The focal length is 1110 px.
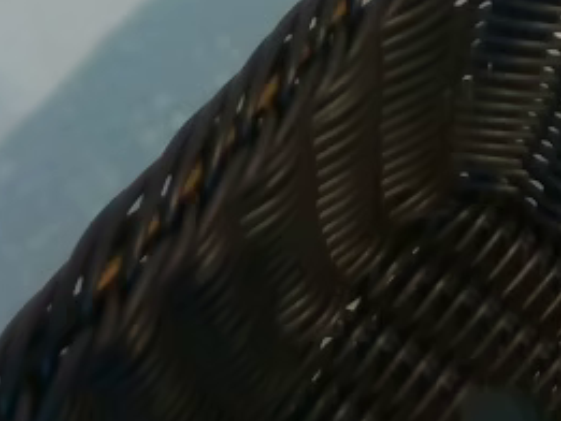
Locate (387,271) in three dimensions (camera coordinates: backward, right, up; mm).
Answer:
(-286, 27, -16)

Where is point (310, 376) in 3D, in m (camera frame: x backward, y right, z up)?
(-0.279, 0.008, -0.041)

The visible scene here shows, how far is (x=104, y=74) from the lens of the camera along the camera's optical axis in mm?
298

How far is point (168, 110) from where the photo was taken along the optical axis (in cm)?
29.9

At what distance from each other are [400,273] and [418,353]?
2.0 centimetres

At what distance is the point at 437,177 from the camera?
0.286 m

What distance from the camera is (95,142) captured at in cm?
29.4

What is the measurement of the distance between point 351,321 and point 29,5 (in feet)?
0.395

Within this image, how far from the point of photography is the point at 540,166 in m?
0.283

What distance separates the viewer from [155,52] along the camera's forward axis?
301 mm

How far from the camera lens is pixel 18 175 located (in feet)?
0.952

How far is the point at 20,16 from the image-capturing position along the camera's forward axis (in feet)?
0.982

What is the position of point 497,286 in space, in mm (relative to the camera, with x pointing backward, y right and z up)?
(-288, 56, -20)

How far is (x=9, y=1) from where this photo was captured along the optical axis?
30.0 cm
